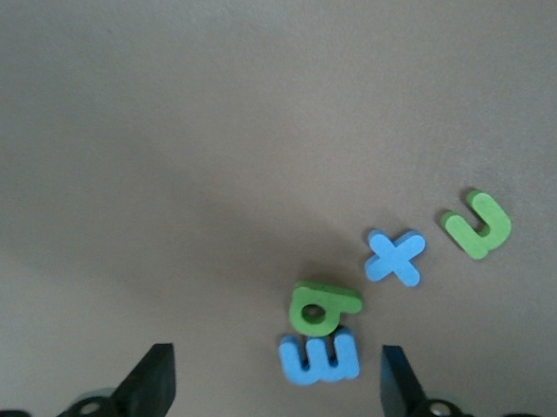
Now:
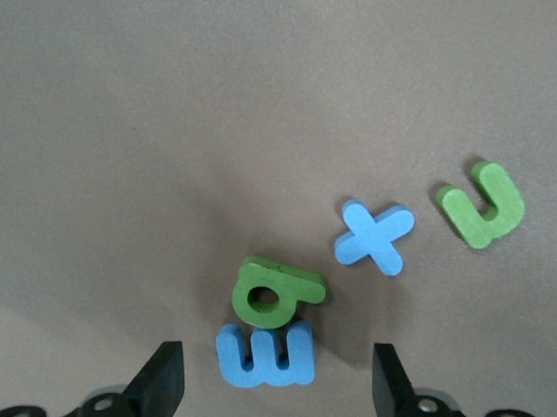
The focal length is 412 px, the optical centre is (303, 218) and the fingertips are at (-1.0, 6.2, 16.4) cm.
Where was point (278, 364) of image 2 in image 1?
[330, 364]
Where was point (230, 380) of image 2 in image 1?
[292, 380]
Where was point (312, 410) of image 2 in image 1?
[360, 398]
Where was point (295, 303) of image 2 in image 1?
[339, 314]
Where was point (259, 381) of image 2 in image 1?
[316, 379]
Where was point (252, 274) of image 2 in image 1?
[303, 295]
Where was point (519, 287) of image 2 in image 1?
[516, 286]
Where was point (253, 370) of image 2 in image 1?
[310, 371]
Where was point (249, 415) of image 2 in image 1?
[309, 407]
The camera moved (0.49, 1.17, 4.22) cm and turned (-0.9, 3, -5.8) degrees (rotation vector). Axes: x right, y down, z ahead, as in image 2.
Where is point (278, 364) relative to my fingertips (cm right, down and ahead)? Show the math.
In image 1: (330, 364)
Lens distortion: small
Corrected for the turn = (330, 364) rotated by (0.9, -3, 5.8) degrees = (294, 357)
Shift in x = 294 − 278 = 16 px
Pixels from centre = 294 − 303 = -9 px
Depth = (focal length × move right − pixels from centre × move ahead) / shift = (412 × 0.49 − (-9) × 4.22) / 16 = (201.88 − (-37.98)) / 16 = 239.86 / 16 = 15.0 cm
Right of the camera = (x − centre x) × depth / focal length = (278 − 303) × 15.0 / 412 = -0.9 cm
Down from the camera = (y − centre y) × depth / focal length = (364 − 218) × 15.0 / 412 = 5.3 cm
From the fingertips = (right, down, depth) − fingertips = (-0.9, 5.3, 15.0) − (-1.0, 6.2, 16.4) = (0.1, -0.9, -1.4) cm
Between the fingers? yes
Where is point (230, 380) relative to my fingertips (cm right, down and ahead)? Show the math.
In image 1: (292, 380)
Lens distortion: small
Corrected for the turn = (292, 380) rotated by (0.9, -3, 5.8) degrees = (255, 370)
Shift in x = 255 − 230 = 25 px
Pixels from centre = 255 − 303 = -48 px
Depth = (focal length × move right − pixels from centre × move ahead) / shift = (412 × 0.49 − (-48) × 4.22) / 25 = (201.88 − (-202.56)) / 25 = 404.44 / 25 = 16.2 cm
Right of the camera = (x − centre x) × depth / focal length = (230 − 303) × 16.2 / 412 = -2.9 cm
Down from the camera = (y − centre y) × depth / focal length = (380 − 218) × 16.2 / 412 = 6.4 cm
From the fingertips = (right, down, depth) − fingertips = (-2.9, 6.4, 16.2) − (-1.0, 6.2, 16.4) = (-1.9, 0.2, -0.2) cm
Between the fingers? yes
